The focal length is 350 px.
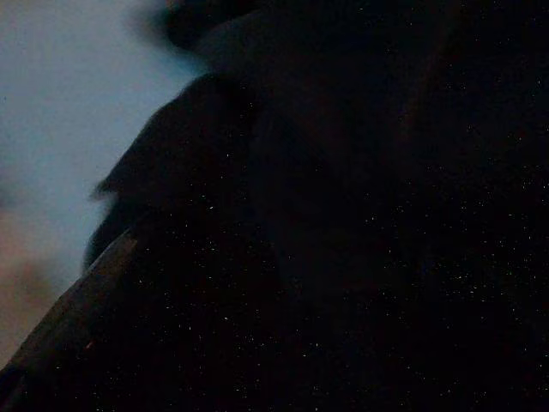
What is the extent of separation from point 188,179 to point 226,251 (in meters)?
0.02

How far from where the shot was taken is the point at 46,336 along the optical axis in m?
0.06

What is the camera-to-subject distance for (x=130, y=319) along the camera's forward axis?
0.215ft

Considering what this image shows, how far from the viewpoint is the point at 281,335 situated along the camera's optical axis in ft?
0.25

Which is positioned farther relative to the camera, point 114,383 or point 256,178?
point 256,178

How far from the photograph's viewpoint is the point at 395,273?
82mm

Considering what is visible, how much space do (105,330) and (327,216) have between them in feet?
0.17

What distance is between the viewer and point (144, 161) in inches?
3.26

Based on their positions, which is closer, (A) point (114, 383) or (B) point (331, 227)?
(A) point (114, 383)

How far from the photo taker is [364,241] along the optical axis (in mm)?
84

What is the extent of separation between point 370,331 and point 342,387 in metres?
0.01

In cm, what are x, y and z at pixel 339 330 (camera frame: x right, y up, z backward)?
(1.5, -2.9, -7.9)

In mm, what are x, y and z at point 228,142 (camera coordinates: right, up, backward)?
(-11, 15, -87)

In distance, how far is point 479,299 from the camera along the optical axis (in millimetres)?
76

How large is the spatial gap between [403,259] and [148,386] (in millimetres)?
61

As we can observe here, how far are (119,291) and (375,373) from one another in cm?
5.6

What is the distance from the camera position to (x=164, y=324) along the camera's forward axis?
2.79 inches

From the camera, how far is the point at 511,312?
0.235 feet

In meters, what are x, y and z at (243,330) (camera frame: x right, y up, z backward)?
(-0.007, -0.028, -0.077)
